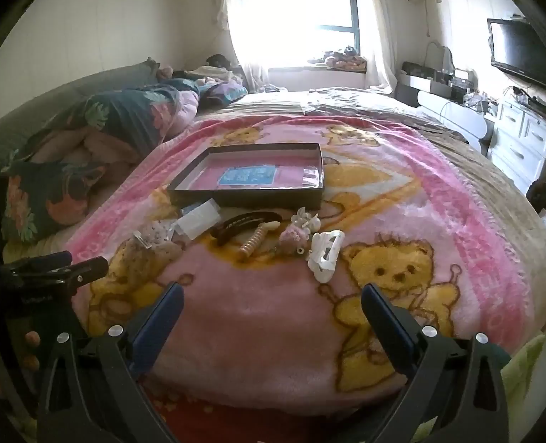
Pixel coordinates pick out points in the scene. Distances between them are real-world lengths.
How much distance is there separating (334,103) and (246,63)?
191.2 cm

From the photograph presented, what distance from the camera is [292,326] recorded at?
0.706 feet

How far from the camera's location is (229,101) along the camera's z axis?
1307 mm

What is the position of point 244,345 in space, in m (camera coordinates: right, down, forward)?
(-0.031, 0.132, 0.206)

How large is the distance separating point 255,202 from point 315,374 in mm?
284

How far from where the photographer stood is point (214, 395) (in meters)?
0.18

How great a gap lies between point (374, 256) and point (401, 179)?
0.834ft

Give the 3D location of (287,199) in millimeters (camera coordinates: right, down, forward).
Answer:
(25, -37, 364)

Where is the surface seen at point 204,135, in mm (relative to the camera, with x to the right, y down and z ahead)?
(-265, -335, 772)

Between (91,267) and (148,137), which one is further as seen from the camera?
(148,137)

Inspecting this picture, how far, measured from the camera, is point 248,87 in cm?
237.7

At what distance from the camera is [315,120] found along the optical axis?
0.76 m

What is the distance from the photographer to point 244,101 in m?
1.39

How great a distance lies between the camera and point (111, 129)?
50.2 centimetres

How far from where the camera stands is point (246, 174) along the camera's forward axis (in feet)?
1.57

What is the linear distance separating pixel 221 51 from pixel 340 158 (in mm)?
2800

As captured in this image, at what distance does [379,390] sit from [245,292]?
0.650 feet

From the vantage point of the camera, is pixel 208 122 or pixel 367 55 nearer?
pixel 208 122

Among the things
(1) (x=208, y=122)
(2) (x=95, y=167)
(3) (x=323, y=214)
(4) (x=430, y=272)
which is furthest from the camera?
(1) (x=208, y=122)

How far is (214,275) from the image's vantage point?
0.881 ft

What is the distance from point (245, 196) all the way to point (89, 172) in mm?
537

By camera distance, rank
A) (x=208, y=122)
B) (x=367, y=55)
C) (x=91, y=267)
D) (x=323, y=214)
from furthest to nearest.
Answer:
1. (x=367, y=55)
2. (x=208, y=122)
3. (x=323, y=214)
4. (x=91, y=267)

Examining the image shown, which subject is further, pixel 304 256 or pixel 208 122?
pixel 208 122
